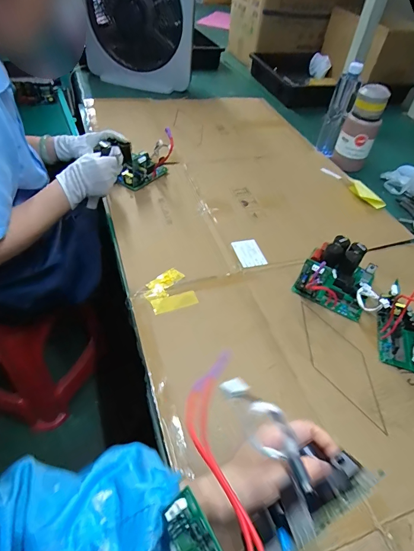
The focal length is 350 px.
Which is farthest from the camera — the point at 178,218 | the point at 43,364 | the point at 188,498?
the point at 43,364

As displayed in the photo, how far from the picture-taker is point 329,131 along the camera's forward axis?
99.8 cm

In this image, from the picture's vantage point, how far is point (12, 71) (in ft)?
4.74

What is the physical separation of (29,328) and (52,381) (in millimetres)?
201

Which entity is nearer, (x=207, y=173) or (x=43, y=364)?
(x=207, y=173)

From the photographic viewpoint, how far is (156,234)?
0.76 meters

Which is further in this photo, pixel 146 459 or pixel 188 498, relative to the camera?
pixel 146 459

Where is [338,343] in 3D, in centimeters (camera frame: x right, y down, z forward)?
(20.7, 10.8, 55.8)

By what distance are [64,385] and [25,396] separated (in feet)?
0.35

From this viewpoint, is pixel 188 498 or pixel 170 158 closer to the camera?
pixel 188 498

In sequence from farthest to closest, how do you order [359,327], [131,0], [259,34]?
[259,34] > [131,0] > [359,327]

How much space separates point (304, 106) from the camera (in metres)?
1.34

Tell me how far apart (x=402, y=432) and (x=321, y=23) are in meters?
1.62

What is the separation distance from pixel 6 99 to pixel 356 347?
738 millimetres

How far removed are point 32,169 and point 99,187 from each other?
0.388 ft

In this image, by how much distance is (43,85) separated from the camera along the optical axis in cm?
140.7

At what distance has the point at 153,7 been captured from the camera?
1.12 m

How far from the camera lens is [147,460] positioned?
1.027 feet

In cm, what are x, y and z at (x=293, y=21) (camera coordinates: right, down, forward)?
(36.1, -105.5, 147.2)

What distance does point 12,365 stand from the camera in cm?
96.8

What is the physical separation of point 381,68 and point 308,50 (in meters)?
0.35

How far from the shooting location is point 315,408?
480 millimetres

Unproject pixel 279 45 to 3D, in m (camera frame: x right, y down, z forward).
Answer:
(0.310, -0.984, 1.515)
